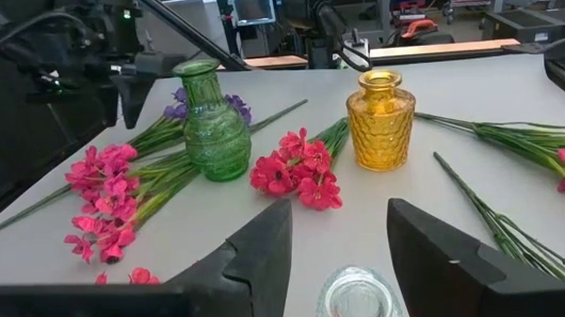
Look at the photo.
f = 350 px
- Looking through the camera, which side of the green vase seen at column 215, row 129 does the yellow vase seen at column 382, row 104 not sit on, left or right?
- Left.
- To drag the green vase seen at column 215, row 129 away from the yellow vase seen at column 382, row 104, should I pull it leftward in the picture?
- Yes.
